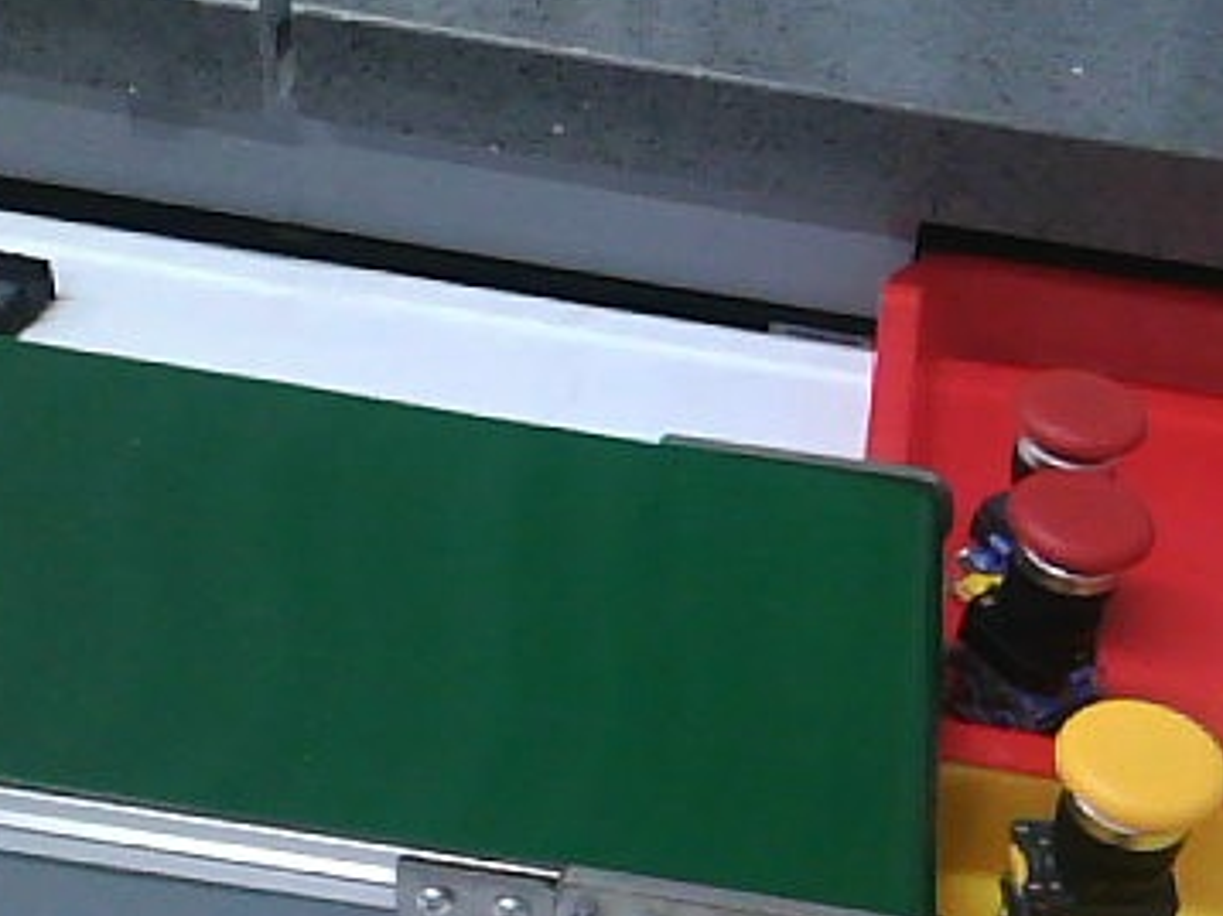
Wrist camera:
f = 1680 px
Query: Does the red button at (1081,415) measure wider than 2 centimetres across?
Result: yes
